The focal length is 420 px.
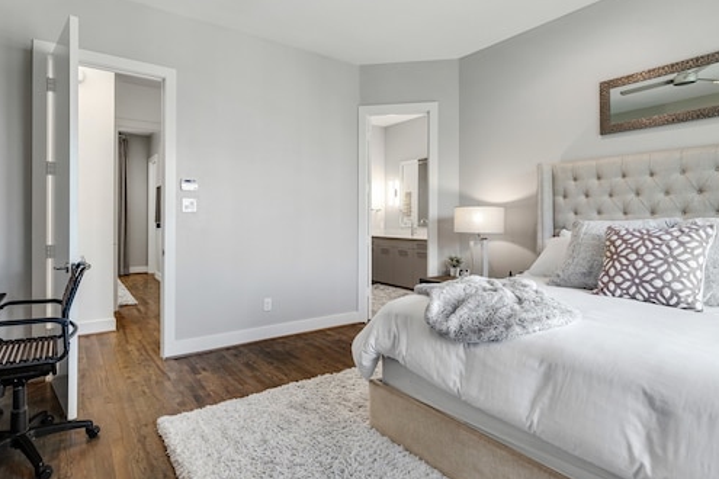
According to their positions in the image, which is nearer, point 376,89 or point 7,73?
point 7,73

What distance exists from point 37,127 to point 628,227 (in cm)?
368

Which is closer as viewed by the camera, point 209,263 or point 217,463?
point 217,463

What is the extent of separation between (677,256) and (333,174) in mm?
2890

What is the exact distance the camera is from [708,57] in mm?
2567

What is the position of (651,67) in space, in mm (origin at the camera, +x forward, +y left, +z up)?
(2813, -1935, 1151)

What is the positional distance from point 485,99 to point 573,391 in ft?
10.3

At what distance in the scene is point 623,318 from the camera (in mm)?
1678

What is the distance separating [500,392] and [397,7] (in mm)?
2799

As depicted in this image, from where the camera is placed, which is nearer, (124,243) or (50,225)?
(50,225)

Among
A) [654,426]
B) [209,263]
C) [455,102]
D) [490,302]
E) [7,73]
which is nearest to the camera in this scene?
[654,426]

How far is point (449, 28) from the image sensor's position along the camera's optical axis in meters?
3.44

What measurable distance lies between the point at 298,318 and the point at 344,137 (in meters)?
1.88

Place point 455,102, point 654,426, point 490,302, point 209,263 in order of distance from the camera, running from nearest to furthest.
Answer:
point 654,426
point 490,302
point 209,263
point 455,102

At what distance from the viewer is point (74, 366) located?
220 centimetres

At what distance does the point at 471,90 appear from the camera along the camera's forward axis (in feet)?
13.1

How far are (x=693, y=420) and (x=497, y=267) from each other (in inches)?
111

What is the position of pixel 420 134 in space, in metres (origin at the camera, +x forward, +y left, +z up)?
(6.42, -0.93, 1.64)

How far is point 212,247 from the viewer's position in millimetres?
3448

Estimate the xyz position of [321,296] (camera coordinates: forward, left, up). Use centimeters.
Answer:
(418, 39, -57)

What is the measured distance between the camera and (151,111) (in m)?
5.59

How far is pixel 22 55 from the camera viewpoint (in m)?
2.53

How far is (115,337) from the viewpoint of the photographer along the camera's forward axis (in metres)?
3.84
